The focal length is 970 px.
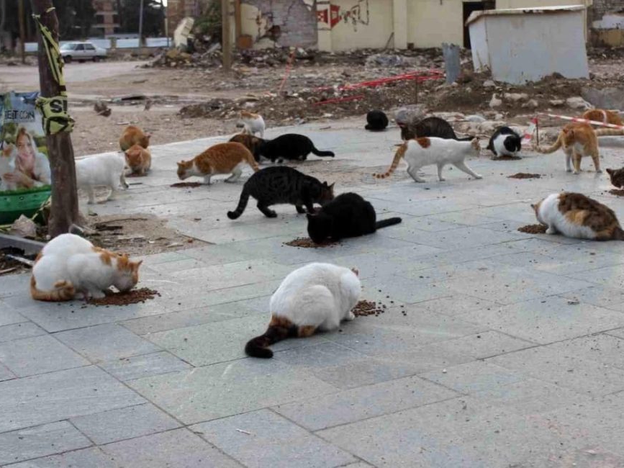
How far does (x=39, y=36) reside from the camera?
9.17 meters

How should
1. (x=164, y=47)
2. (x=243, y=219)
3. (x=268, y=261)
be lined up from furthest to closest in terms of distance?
(x=164, y=47)
(x=243, y=219)
(x=268, y=261)

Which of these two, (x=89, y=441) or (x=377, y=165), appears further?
(x=377, y=165)

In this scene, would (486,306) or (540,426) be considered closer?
(540,426)

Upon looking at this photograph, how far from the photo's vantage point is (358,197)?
367 inches

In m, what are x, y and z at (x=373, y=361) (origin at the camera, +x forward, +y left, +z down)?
(5.70, -0.36, 0.75)

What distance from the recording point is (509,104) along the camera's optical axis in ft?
68.6

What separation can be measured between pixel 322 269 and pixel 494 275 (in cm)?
205

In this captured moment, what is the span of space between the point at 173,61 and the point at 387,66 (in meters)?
10.4

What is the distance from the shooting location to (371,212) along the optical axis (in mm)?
9324

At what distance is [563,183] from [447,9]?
33.7 metres

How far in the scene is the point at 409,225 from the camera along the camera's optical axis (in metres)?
9.85

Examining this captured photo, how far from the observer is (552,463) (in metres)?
4.24

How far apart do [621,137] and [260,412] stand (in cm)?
1208

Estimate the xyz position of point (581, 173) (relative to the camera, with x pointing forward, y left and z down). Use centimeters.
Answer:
(1275, -355, -80)

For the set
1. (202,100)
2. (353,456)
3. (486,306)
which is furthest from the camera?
(202,100)

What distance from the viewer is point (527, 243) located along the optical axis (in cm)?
880

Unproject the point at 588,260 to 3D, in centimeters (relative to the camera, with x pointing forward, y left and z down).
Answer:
(801, -229, 22)

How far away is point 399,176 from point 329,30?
31.5 metres

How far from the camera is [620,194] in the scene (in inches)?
432

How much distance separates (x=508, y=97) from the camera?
21139mm

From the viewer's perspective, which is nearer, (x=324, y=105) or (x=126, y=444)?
(x=126, y=444)

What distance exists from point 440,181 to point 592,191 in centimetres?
207
